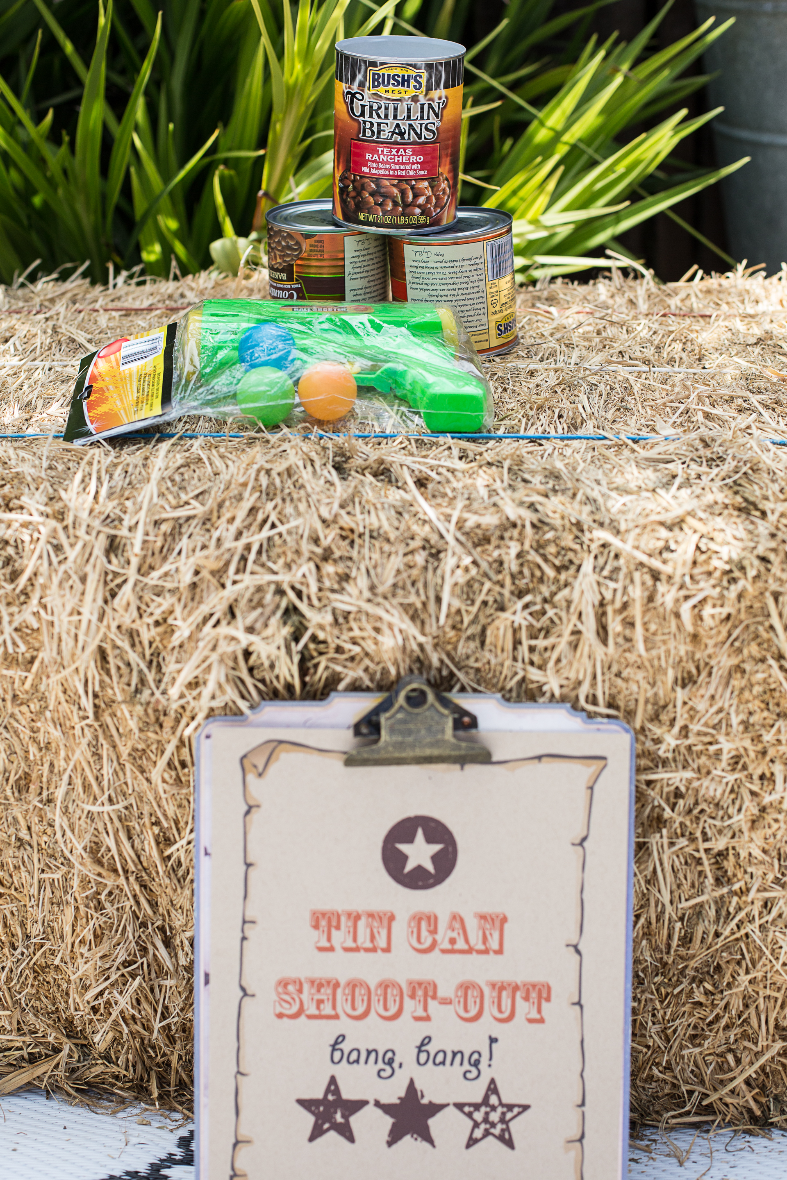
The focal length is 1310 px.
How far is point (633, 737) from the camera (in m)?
0.690
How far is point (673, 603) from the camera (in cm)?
69.4
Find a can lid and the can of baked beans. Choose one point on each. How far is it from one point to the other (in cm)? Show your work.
Can lid: pixel (401, 48), depth ≈ 85.9 cm
Can of baked beans: pixel (398, 133), depth ≈ 83.3 cm
Offset in the image plane ≈ 6.5 cm
Depth offset = 85.9 - 83.3 = 2.6 cm
Total distance = sqrt(offset in the image plane^2 + depth offset^2) = sqrt(6.5^2 + 2.6^2) = 7.0 cm
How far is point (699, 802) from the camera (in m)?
0.723
